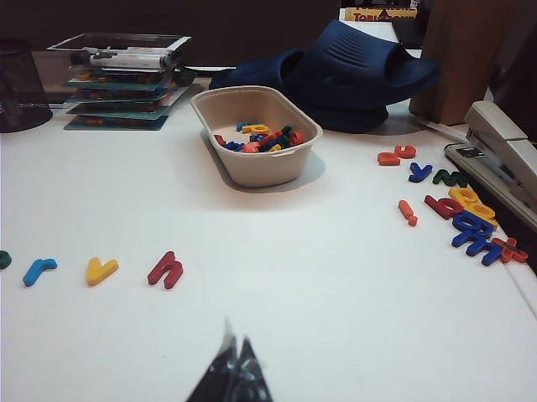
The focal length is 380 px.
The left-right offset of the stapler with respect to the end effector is 22.2 cm to the right.
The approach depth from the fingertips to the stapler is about 28.3 cm.
